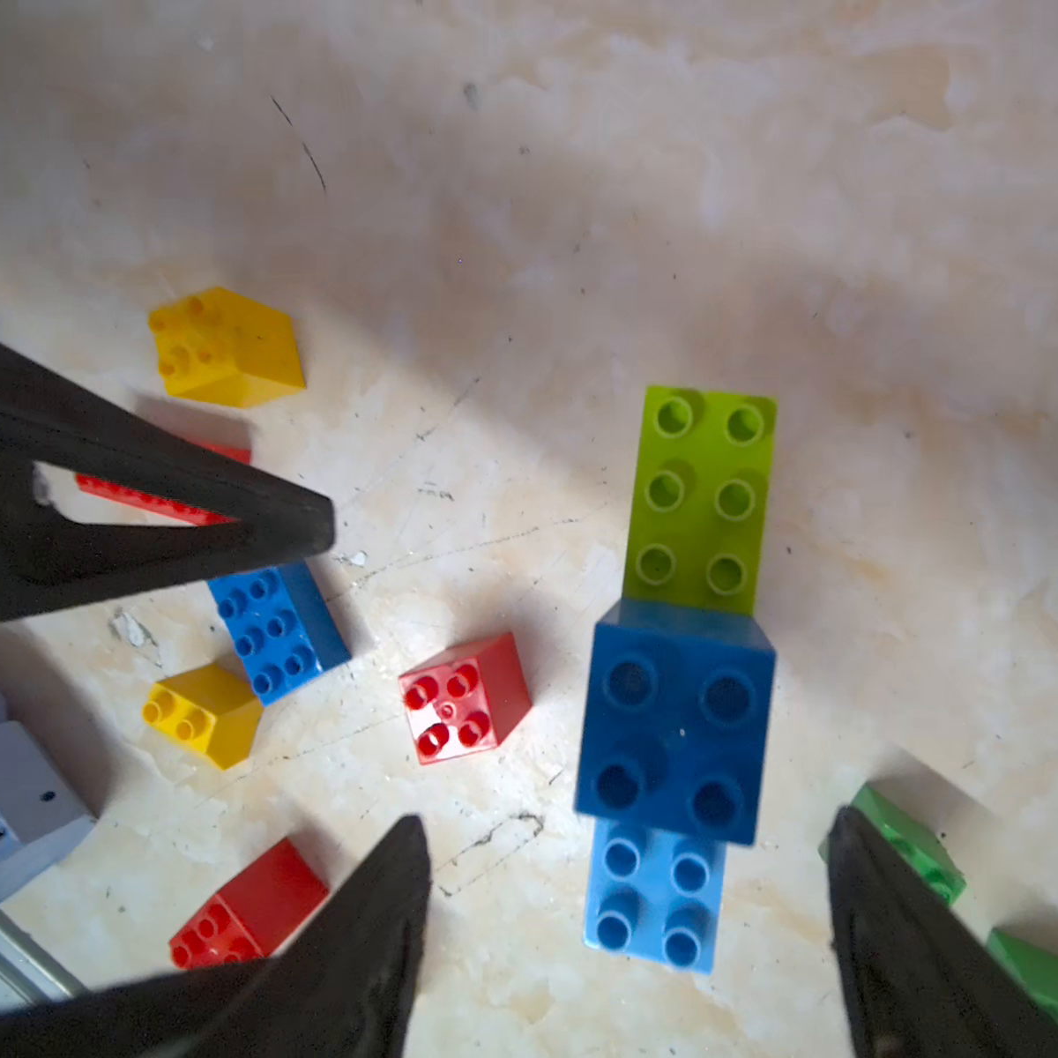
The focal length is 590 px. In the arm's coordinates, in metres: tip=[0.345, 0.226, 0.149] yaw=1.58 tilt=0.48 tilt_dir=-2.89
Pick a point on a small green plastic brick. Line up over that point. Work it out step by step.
Small green plastic brick: at (707, 435)
Where the gripper would land: (624, 837)
Gap right in the image ≈ 0.015 m
Gap up in the image ≈ 0.069 m
Image right, in the arm's axes = (cos(yaw), sin(yaw)) = (cos(1.58), sin(1.58)) = (-0.009, 1.000)
Image up, in the arm's axes = (-sin(yaw), cos(yaw)) = (-1.000, -0.009)
Move = gap right × image right + gap up × image up = 0.015 × (-0.009, 1.000) + 0.069 × (-1.000, -0.009) = (-0.069, 0.014) m
Target = tip + move = (0.345, 0.226) + (-0.069, 0.014) = (0.276, 0.240) m
Distance to move = √((-0.069)² + 0.014²) = 0.070 m
Already lined up (within 0.02 m)? 0.070 ≥ 0.02, so no
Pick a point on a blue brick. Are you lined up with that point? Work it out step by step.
Blue brick: at (683, 666)
Where the gripper would land: (624, 837)
Gap right in the image ≈ 0.009 m
Gap up in the image ≈ 0.027 m
Image right, in the arm's axes = (cos(yaw), sin(yaw)) = (cos(1.58), sin(1.58)) = (-0.009, 1.000)
Image up, in the arm's axes = (-sin(yaw), cos(yaw)) = (-1.000, -0.009)
Move = gap right × image right + gap up × image up = 0.009 × (-0.009, 1.000) + 0.027 × (-1.000, -0.009) = (-0.027, 0.009) m
Target = tip + move = (0.345, 0.226) + (-0.027, 0.009) = (0.318, 0.235) m
Distance to move = √((-0.027)² + 0.009²) = 0.028 m
Lined up (within 0.02 m)? 0.028 ≥ 0.02, so no
